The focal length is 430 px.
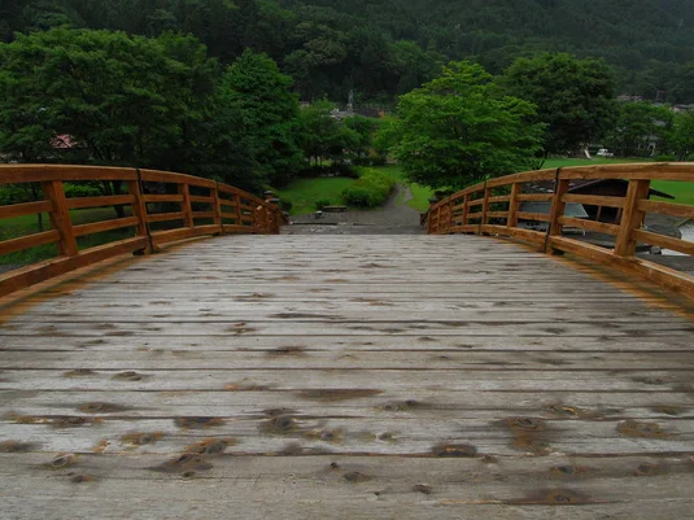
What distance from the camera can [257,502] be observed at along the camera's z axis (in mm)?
1307

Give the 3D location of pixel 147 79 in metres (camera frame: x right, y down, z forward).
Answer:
(-9.42, -8.51, 20.29)

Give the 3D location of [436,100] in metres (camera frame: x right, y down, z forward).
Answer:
(3.20, -5.70, 15.22)

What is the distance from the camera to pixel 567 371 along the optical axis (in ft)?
6.67

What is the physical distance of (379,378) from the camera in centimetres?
198

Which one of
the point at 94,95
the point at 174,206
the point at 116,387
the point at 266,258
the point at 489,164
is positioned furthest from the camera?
the point at 174,206

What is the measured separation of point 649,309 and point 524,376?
1487 millimetres

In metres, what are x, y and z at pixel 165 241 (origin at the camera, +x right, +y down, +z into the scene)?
(-2.40, -0.24, 5.68)

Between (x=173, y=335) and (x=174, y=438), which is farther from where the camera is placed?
(x=173, y=335)

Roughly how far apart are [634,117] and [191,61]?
64390 millimetres

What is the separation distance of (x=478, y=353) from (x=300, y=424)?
3.46 feet

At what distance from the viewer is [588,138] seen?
2822 cm

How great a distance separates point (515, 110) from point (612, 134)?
59446 millimetres

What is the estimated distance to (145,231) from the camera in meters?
4.98

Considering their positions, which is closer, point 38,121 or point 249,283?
point 249,283

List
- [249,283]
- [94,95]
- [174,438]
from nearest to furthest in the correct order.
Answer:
[174,438] < [249,283] < [94,95]

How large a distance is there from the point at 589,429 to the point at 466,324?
1049 mm

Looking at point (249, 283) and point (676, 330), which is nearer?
point (676, 330)

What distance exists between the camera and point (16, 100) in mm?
17958

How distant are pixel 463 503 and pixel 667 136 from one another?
78.6 m

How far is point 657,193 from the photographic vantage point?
1742cm

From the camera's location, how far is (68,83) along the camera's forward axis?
18070 mm

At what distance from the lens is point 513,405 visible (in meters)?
1.76
